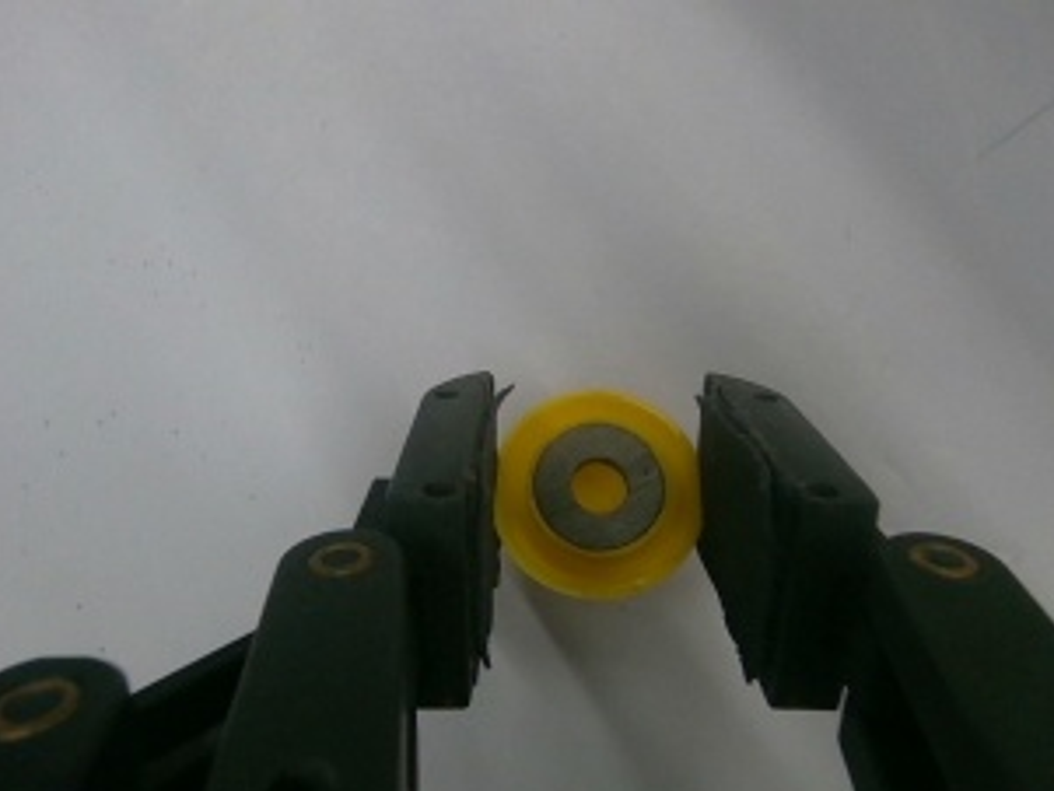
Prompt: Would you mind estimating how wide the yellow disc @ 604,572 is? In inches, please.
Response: 0.9 inches

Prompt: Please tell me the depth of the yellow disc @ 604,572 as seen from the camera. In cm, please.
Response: 8.6 centimeters

